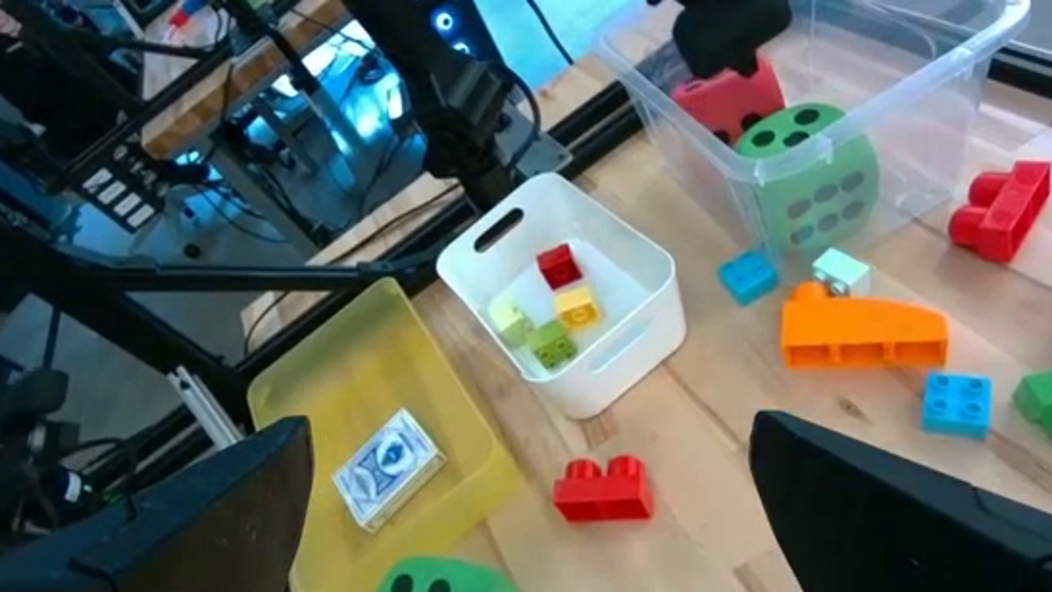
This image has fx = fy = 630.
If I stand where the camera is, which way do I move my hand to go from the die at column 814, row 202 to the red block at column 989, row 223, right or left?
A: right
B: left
A
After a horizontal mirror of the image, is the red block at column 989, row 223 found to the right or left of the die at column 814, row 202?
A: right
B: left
B
